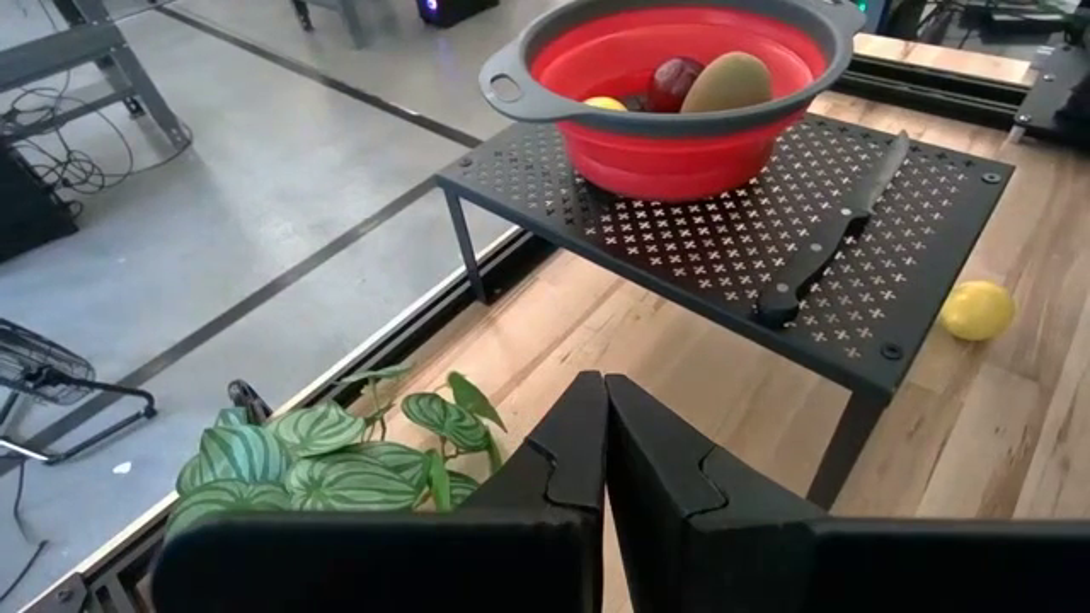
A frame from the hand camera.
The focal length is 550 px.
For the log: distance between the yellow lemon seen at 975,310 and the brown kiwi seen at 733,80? About 254mm
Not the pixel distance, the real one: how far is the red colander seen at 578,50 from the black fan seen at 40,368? About 1533mm
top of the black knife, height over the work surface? About 147mm
